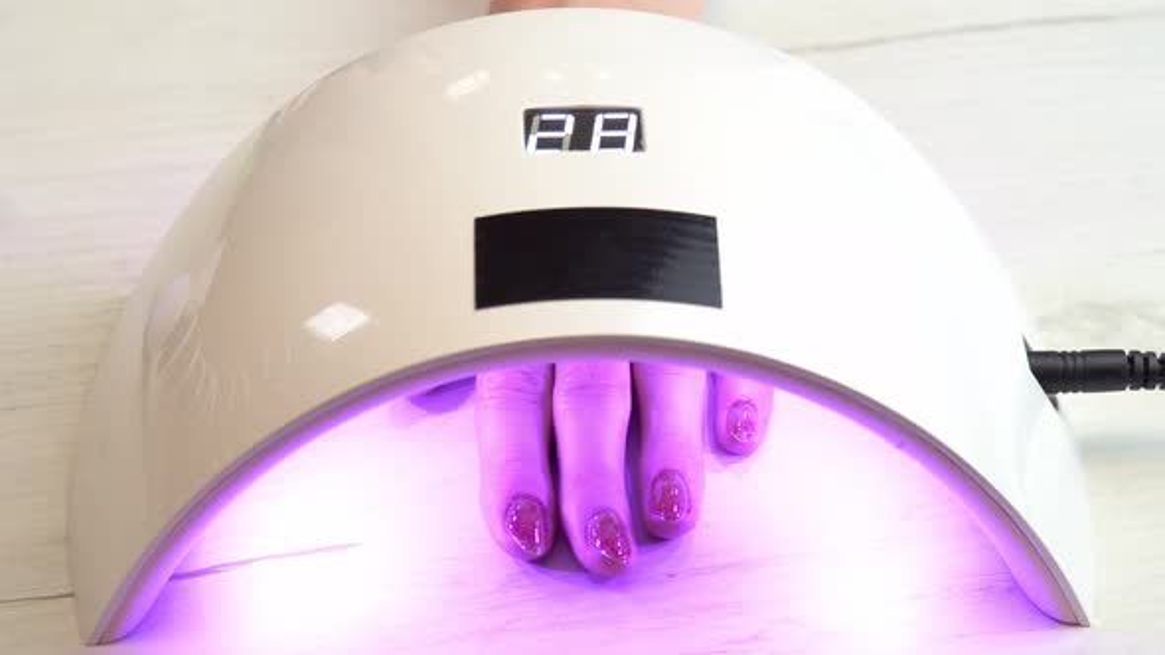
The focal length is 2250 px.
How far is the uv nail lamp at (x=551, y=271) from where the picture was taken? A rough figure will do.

about 18in

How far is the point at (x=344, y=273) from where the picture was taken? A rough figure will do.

about 19in

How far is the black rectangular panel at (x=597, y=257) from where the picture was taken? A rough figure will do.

about 18in

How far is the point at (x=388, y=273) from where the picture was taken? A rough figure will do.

about 19in

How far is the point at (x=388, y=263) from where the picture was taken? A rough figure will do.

about 19in

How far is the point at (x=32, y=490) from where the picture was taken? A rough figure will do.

about 23in

